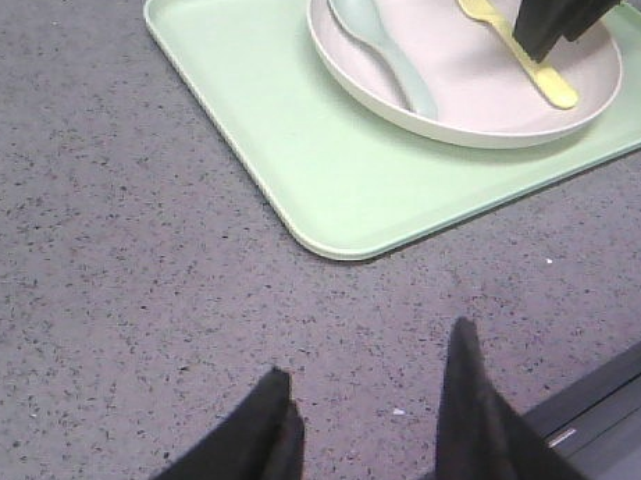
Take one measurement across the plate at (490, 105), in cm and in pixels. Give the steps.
Real size ≈ 21.7 cm
Edge pixels: (319, 55), (619, 55)
Apparent size = 619 − 319 = 300 px
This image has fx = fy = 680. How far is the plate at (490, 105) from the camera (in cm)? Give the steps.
Distance = focal length × real size / apparent size = 680 × 21.7 / 300 = 49.2 cm
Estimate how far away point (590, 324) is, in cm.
37.2
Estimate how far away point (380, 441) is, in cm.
31.0
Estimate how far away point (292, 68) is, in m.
0.463
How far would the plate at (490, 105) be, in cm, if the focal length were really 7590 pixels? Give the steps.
Distance = focal length × real size / apparent size = 7590 × 21.7 / 300 = 549.0 cm
